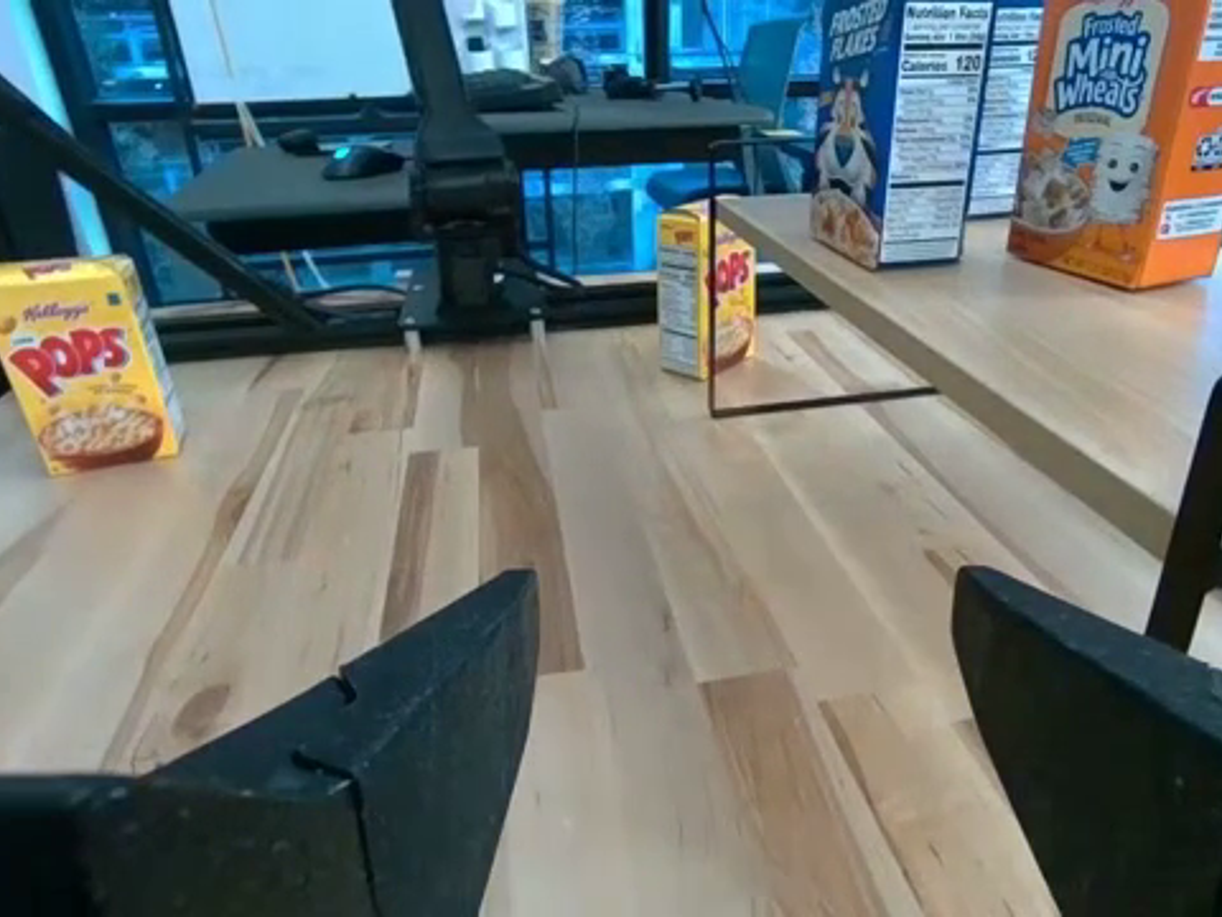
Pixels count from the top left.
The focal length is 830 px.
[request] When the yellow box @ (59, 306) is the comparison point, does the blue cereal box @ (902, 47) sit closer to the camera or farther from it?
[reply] closer
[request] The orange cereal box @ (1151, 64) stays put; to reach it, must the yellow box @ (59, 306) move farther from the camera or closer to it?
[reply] closer
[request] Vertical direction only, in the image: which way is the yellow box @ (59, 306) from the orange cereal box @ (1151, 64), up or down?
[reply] down
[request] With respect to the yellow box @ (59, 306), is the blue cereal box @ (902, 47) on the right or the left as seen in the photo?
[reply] right
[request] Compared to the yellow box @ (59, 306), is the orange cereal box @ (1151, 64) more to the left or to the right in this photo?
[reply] right
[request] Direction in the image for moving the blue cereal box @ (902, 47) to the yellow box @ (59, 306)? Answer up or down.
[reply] down
